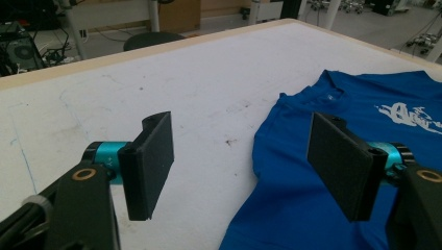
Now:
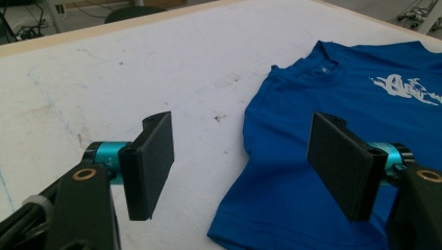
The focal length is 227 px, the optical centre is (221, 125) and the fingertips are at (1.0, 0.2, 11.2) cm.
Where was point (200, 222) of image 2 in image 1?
[211, 240]
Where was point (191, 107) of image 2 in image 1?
[204, 131]
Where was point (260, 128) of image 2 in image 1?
[268, 152]
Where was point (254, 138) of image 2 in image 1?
[263, 161]
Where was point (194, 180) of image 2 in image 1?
[206, 200]
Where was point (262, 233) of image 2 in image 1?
out of view
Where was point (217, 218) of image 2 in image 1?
[227, 237]
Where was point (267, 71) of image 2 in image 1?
[276, 98]
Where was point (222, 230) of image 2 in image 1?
[231, 248]
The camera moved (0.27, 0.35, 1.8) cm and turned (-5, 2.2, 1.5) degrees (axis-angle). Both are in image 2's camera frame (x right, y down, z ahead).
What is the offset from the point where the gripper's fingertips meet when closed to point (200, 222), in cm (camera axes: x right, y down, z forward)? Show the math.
Match in image 1: (211, 240)
Lens distortion: small
Without the rotation = (211, 240) rotated by (5, -2.2, -1.5) degrees = (205, 217)
Shift in x = 205 - 200 = 5 px, too small to triangulate
Depth ~ 16.0 cm
Right of the camera = (x - centre x) * depth / focal length = (200 - 221) * 16.0 / 227 = -1.5 cm
Down from the camera = (y - centre y) * depth / focal length = (222 - 125) * 16.0 / 227 = 6.8 cm
From the fingertips = (right, down, depth) - fingertips = (-1.5, 6.8, 16.0) - (1.0, 0.2, 11.2) = (-2.5, 6.6, 4.8) cm
Would closing now pinch that exact spot? no
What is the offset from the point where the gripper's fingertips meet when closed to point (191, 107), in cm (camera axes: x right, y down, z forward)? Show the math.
Match in image 1: (204, 131)
Lens distortion: small
Without the rotation = (204, 131) rotated by (5, -2.2, -1.5) degrees = (195, 112)
Shift in y = 112 - 107 = 5 px, too small to triangulate
Depth ~ 24.4 cm
Right of the camera = (x - centre x) * depth / focal length = (191 - 221) * 24.4 / 227 = -3.2 cm
Down from the camera = (y - centre y) * depth / focal length = (107 - 125) * 24.4 / 227 = -1.9 cm
From the fingertips = (right, down, depth) - fingertips = (-3.2, -1.9, 24.4) - (1.0, 0.2, 11.2) = (-4.2, -2.1, 13.2) cm
Would closing now pinch that exact spot? no
